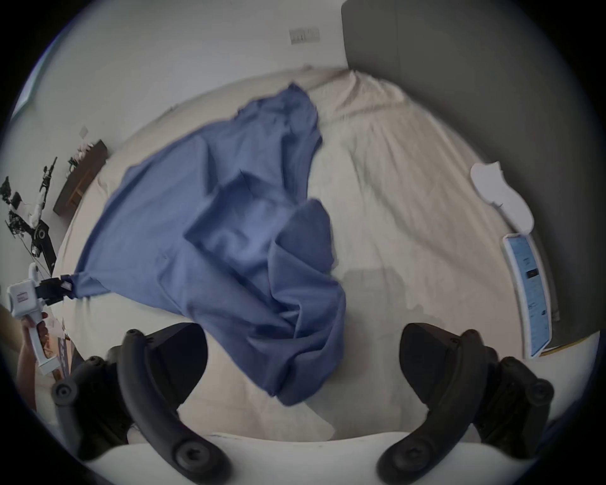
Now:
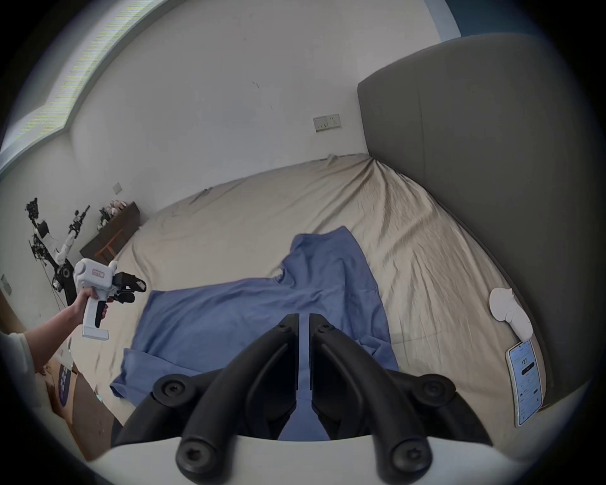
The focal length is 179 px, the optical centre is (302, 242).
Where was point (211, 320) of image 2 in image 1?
[148, 195]
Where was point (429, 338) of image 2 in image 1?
[392, 185]
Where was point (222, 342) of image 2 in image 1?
[152, 209]
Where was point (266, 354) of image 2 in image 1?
on the gripper
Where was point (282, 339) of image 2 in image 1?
on the gripper
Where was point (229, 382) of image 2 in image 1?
on the gripper
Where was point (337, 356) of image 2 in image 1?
on the gripper
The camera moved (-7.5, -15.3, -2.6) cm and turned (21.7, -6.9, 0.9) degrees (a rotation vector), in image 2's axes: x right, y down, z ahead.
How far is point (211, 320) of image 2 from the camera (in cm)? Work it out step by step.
Match in image 1: (148, 195)
Lens distortion: too large to triangulate
Estimated depth: about 34.5 cm
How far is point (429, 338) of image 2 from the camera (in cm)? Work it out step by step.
Match in image 1: (392, 185)
Lens distortion: too large to triangulate
Estimated depth: about 21.8 cm
